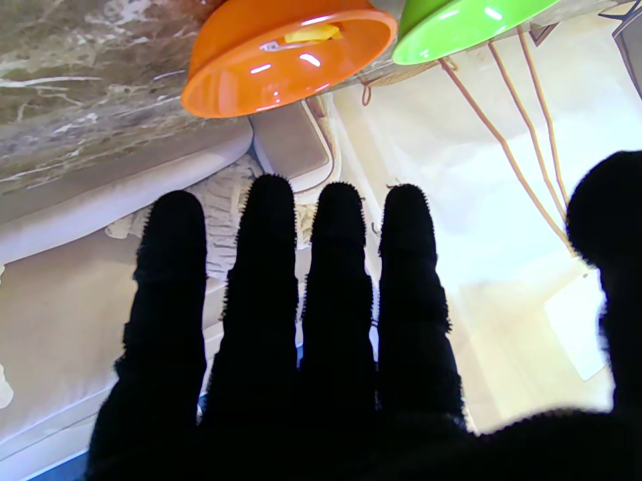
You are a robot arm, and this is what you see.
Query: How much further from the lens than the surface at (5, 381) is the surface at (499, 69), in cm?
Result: 27.2 cm
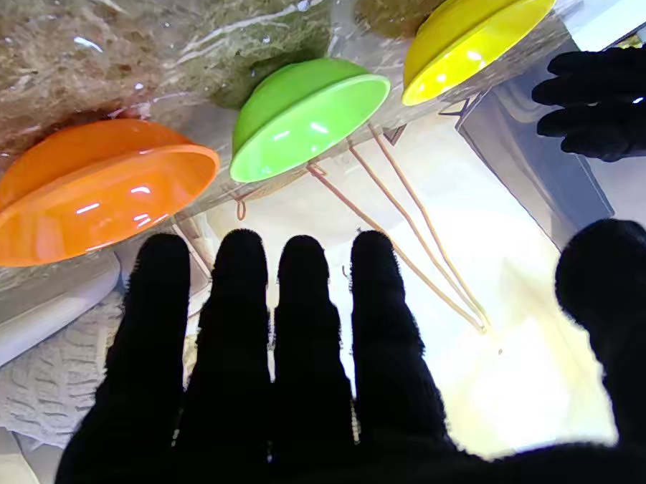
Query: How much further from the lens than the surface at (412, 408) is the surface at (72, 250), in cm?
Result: 18.0 cm
